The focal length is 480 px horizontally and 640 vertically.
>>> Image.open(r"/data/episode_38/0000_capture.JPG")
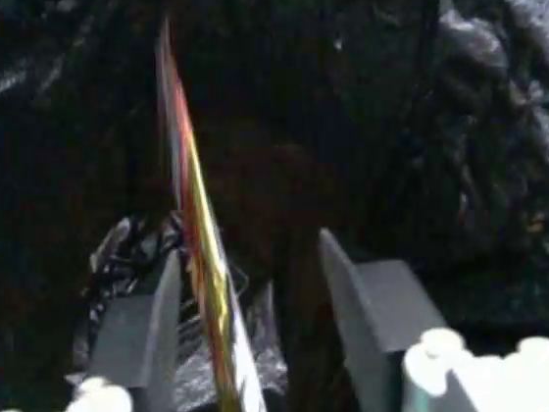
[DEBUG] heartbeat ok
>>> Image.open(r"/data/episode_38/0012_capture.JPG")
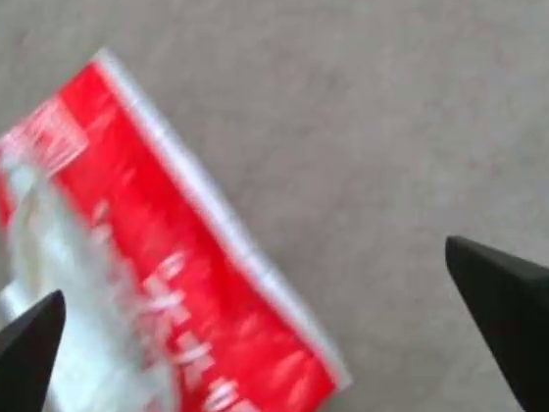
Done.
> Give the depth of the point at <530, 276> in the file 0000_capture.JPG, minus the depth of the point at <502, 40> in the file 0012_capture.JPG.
-9.3 cm.
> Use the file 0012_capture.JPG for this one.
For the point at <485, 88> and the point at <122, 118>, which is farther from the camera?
The point at <485, 88>.
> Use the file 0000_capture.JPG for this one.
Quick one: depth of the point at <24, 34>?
23.1 cm.
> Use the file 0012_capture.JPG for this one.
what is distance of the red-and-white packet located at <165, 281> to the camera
19.3 cm.
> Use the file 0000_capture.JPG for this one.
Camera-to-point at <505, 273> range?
19.6 cm.
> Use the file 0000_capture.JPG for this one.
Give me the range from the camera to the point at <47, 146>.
24.1 cm.
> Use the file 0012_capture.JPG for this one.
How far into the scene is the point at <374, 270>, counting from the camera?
23.4 cm.
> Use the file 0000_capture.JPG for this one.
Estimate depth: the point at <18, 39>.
23.1 cm.
